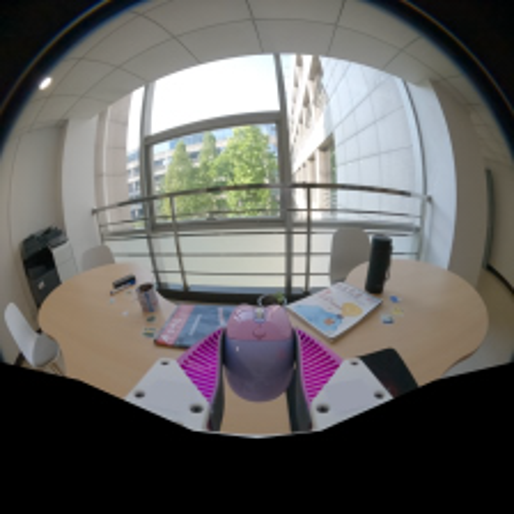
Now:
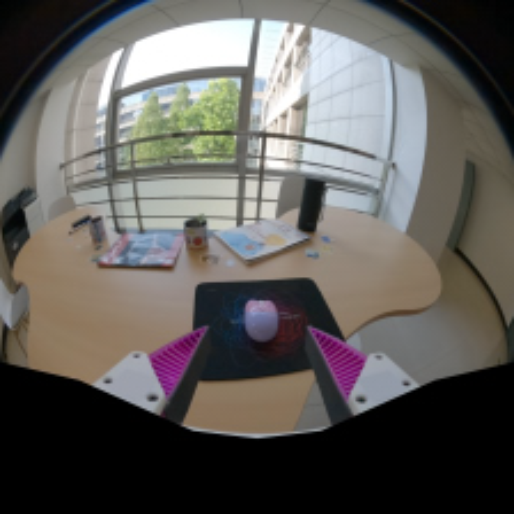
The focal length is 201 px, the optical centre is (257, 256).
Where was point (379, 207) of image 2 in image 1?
[421, 245]
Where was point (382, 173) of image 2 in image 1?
[420, 209]
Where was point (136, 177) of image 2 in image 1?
[178, 232]
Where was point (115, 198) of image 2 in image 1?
[156, 252]
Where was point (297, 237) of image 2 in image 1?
[370, 303]
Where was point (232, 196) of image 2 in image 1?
[280, 251]
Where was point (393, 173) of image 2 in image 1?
[430, 207]
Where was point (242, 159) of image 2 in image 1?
[287, 213]
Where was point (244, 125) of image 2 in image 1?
[286, 176]
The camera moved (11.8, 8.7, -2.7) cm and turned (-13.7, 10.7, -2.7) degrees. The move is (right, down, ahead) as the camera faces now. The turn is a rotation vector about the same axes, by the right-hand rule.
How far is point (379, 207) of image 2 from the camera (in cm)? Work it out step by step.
Same point in image 1: (421, 245)
Lens distortion: too large to triangulate
Depth ≈ 190.7 cm
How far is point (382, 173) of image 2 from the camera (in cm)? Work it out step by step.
Same point in image 1: (420, 209)
Lens distortion: too large to triangulate
Depth ≈ 173.7 cm
